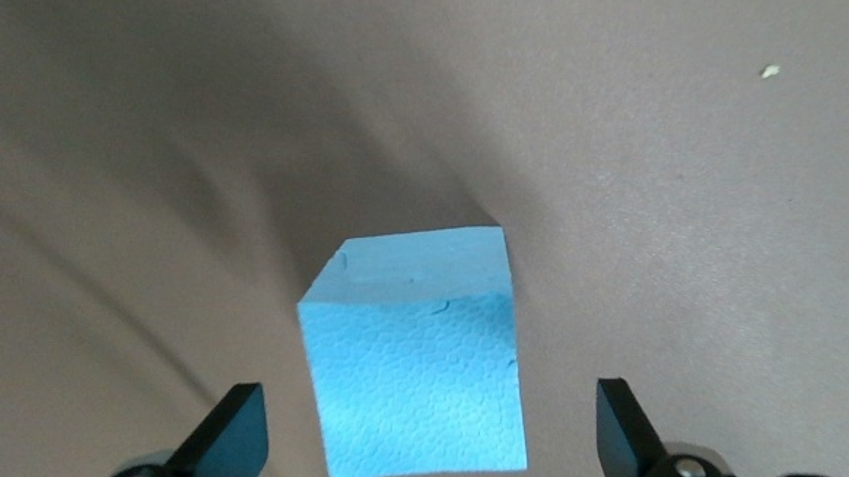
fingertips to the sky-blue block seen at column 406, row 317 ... 3 centimeters
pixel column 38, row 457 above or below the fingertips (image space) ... below
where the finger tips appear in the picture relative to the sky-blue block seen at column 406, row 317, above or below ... below
